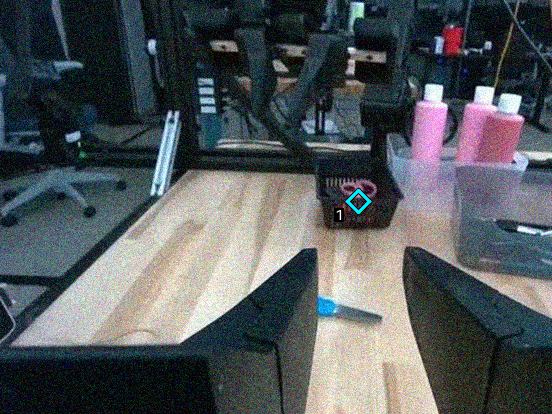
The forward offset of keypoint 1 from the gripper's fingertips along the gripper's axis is 35.8 cm.
